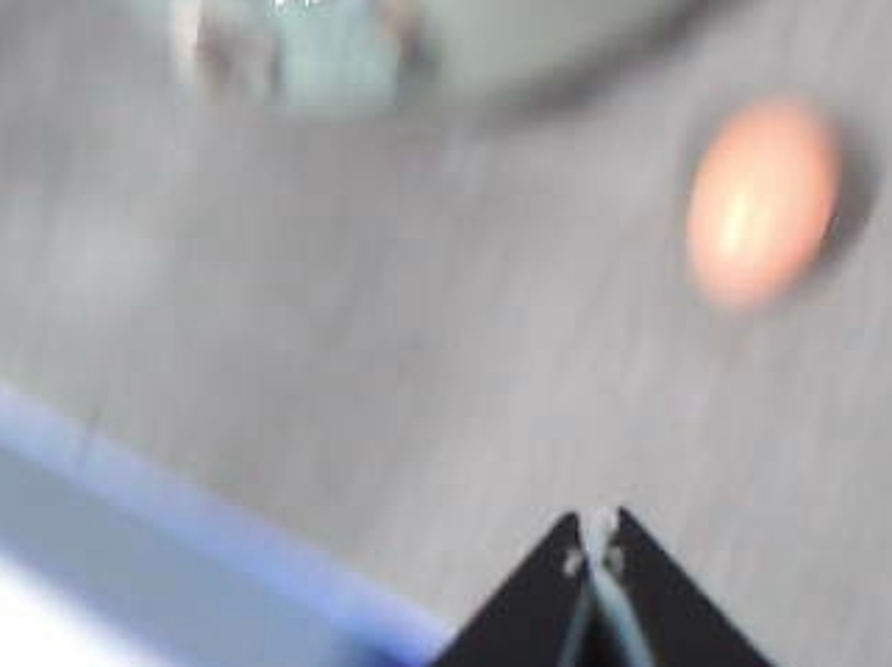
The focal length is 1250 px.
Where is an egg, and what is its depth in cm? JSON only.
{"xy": [771, 173], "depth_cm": 37.3}
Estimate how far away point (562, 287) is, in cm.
42.2
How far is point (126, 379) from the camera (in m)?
0.463
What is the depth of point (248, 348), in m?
0.452
